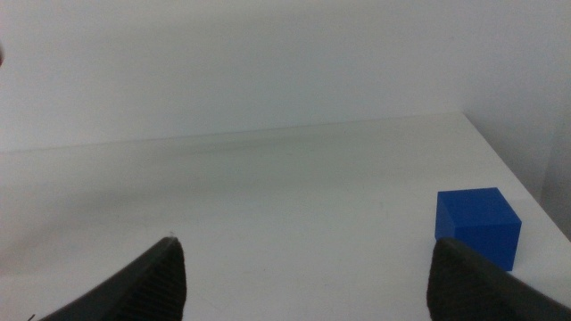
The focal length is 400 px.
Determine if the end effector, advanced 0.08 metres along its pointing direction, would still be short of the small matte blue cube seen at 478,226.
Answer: Yep.
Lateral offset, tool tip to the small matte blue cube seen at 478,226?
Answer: Around 13.8 centimetres right.
